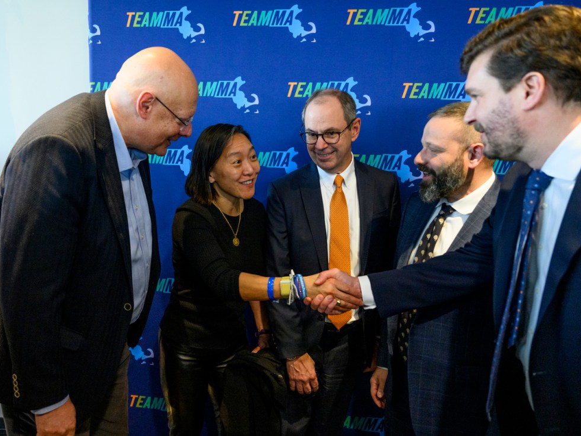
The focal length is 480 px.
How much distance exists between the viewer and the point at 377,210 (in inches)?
104

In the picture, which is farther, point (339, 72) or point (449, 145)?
point (339, 72)

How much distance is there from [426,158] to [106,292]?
1.55 m

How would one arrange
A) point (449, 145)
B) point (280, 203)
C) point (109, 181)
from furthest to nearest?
point (280, 203)
point (449, 145)
point (109, 181)

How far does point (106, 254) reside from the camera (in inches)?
66.1

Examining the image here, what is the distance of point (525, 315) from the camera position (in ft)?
5.11

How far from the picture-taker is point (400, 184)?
3089 mm

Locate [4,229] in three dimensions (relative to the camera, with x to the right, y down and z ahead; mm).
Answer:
(-897, 36, 1474)

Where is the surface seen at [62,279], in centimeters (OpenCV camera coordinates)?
(-75, 20, 154)

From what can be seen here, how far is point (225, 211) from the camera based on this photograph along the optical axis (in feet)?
8.50

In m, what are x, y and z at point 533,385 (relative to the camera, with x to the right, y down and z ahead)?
(0.74, 0.51, 1.46)

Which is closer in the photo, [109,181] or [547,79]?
[547,79]

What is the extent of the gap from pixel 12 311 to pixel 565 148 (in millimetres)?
1758

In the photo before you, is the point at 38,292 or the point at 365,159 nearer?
the point at 38,292

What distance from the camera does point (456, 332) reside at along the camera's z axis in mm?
2006

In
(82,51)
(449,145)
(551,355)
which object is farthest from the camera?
(82,51)

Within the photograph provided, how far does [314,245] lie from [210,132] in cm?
85

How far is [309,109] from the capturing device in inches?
105

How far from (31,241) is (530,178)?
1564 mm

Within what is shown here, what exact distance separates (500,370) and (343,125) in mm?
1494

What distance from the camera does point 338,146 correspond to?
262 centimetres

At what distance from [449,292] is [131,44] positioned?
248 cm

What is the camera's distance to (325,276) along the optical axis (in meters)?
2.33
